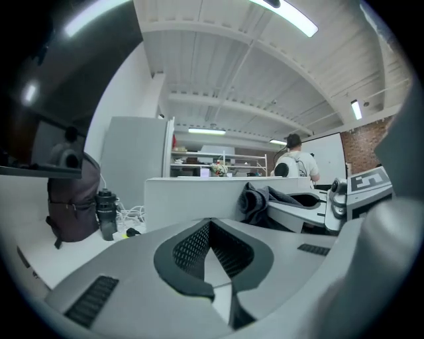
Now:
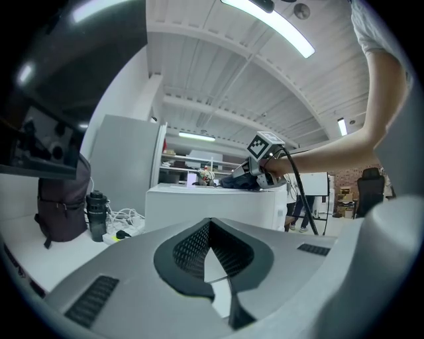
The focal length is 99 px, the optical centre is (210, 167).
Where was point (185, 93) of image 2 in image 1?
[190, 88]
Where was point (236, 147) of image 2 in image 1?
[247, 138]
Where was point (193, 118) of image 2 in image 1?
[201, 112]
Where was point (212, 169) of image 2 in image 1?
[224, 163]
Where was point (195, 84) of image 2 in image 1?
[199, 78]
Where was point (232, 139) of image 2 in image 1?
[243, 130]
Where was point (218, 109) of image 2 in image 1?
[226, 101]
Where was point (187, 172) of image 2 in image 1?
[200, 168]
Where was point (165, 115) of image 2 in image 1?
[173, 112]
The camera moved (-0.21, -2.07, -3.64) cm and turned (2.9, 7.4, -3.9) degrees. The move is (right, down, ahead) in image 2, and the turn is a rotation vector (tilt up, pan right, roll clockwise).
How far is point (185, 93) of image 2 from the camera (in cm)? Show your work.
Same point in image 1: (190, 88)
Lens distortion: too large to triangulate
Depth by eye: about 190.2 cm
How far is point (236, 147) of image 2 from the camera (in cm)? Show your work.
Same point in image 1: (247, 138)
Lens distortion: small
Without the rotation = (247, 138) rotated by (-2.9, -7.4, 3.9) degrees = (234, 146)
Shift in x = 234 - 236 = -2 px, too small to triangulate
Depth by eye: about 441.8 cm
